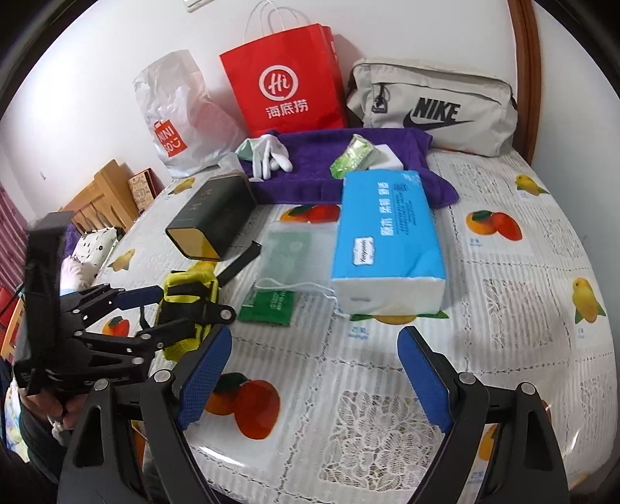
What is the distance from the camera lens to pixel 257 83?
394 millimetres

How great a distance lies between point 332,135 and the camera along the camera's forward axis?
0.432 metres

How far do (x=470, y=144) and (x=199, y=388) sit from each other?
1.680 ft

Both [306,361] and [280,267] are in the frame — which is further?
[280,267]

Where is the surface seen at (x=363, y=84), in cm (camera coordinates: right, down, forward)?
(9.6, -35.7, 37.0)

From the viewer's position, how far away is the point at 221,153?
1.621 feet

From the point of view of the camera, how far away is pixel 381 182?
0.757 ft

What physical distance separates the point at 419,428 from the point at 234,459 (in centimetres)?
14.8

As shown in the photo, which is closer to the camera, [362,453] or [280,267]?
[362,453]

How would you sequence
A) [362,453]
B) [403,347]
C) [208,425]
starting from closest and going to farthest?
[403,347] < [362,453] < [208,425]

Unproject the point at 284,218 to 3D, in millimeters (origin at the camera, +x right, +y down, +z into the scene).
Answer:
(-42, -63, 323)

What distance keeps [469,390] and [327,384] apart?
0.131 metres

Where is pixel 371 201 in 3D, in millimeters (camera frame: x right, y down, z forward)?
(53, -59, 214)

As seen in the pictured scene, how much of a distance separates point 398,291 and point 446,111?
0.377 meters

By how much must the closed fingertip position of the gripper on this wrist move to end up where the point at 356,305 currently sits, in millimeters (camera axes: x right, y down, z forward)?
(33, -2, 66)

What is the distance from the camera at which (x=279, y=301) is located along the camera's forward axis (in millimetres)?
228

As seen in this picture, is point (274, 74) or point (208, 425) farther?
point (274, 74)

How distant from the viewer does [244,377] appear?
189 millimetres

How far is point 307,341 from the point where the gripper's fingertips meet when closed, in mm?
78

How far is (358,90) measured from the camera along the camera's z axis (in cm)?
38.7

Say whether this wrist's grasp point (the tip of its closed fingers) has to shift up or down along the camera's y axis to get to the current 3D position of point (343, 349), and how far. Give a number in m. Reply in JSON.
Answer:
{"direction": "down", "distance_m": 0.034}

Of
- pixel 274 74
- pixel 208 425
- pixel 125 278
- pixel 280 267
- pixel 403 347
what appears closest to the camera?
pixel 403 347

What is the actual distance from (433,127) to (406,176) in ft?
0.765

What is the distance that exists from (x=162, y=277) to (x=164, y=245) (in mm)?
88

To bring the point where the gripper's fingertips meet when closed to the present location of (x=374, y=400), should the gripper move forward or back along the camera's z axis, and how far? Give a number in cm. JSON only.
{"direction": "forward", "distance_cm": 2.7}

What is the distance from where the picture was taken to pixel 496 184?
28.5cm

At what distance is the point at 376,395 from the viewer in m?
0.158
